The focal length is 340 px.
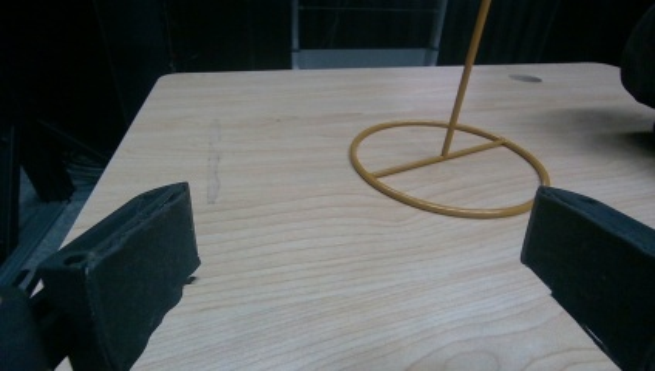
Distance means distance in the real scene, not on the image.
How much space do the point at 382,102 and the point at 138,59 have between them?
1191mm

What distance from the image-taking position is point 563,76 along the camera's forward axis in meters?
0.565

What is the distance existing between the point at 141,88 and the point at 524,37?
244.7 cm

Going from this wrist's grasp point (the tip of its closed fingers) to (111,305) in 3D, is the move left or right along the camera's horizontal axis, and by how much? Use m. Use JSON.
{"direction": "left", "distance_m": 0.047}

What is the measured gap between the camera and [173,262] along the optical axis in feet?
0.257

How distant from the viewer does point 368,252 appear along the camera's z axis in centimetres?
19.0

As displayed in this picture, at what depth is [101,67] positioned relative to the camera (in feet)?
3.904

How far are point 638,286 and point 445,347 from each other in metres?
0.094

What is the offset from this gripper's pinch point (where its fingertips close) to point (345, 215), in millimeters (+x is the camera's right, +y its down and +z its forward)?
(2, 12, 104)

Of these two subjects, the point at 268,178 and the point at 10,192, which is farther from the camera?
the point at 10,192

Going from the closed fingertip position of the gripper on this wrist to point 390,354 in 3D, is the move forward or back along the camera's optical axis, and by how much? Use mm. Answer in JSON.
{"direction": "forward", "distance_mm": 25}

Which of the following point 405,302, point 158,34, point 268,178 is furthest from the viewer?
point 158,34

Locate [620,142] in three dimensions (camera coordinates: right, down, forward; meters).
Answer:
(0.292, -0.043, 0.332)

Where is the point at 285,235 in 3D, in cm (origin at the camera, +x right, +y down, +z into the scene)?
(-2.5, 2.9, 19.9)

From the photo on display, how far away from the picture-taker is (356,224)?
211 millimetres

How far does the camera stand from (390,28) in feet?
6.267

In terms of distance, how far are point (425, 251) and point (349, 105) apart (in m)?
0.248

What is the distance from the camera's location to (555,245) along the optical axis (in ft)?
0.264

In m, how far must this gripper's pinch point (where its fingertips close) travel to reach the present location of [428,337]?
0.075

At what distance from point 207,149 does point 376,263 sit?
18.6cm

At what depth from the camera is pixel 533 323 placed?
15.3 centimetres

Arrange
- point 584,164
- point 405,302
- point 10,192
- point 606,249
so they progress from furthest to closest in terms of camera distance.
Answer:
point 10,192 > point 584,164 > point 405,302 > point 606,249

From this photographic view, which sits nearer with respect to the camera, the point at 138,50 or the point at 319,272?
the point at 319,272

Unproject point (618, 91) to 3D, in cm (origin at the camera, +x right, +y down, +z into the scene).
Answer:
(42.9, -13.9, 49.1)

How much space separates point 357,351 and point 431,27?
2.060 metres

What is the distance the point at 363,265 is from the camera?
18.1 centimetres

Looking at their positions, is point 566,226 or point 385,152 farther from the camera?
point 385,152
